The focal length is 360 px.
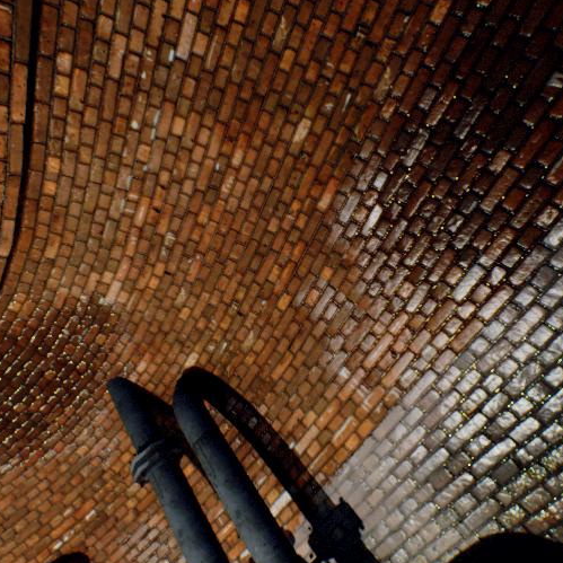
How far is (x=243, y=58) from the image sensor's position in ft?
7.65

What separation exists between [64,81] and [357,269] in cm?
232

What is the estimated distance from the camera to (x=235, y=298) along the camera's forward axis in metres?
3.24

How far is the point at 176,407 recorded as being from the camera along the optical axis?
3.17 meters

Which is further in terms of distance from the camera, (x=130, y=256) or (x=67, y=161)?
(x=130, y=256)

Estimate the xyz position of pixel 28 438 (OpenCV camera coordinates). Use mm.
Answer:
(-2526, 1558, 3607)

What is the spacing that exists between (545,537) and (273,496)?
2.05 meters

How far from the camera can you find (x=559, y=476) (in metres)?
2.11

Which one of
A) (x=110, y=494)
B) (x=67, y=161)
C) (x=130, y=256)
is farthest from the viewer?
(x=110, y=494)

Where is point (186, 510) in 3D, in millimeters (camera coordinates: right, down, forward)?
(-764, 1827, 2950)

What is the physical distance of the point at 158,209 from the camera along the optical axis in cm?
288

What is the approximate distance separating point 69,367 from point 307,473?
8.01 feet

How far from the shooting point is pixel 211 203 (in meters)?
2.87

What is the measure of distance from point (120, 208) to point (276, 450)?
253cm

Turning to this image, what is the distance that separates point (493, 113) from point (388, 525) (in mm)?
2895

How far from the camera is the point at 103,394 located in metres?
3.67

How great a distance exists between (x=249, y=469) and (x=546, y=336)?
2.73m

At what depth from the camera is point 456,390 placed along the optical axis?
2421 millimetres

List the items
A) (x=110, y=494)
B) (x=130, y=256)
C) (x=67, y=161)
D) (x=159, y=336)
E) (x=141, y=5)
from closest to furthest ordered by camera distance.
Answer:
(x=141, y=5)
(x=67, y=161)
(x=130, y=256)
(x=159, y=336)
(x=110, y=494)

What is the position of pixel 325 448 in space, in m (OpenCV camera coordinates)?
(0.36, 1.39, 3.10)

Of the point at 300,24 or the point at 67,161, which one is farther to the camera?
the point at 67,161

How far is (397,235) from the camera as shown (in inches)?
98.3

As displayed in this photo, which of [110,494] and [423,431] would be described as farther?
[110,494]
